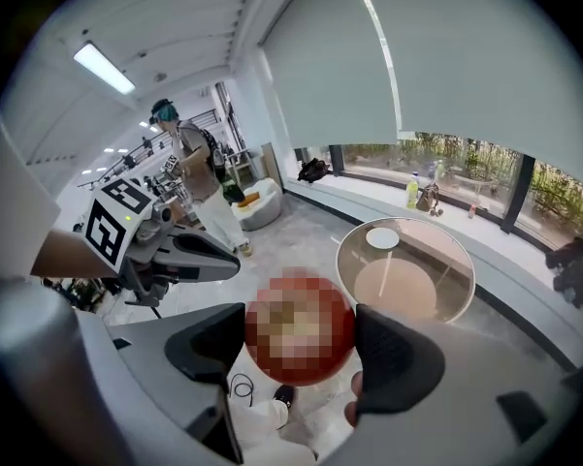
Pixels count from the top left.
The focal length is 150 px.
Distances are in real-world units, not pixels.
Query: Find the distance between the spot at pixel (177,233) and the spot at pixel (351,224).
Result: ~173 centimeters
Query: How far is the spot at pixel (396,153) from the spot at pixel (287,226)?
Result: ~155 centimeters
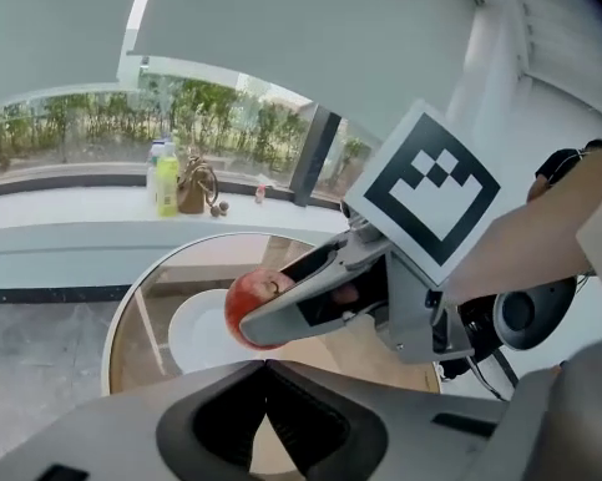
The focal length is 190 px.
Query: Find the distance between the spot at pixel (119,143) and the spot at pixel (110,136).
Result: ~6 centimeters
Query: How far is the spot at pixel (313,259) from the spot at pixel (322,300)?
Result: ~9 centimeters
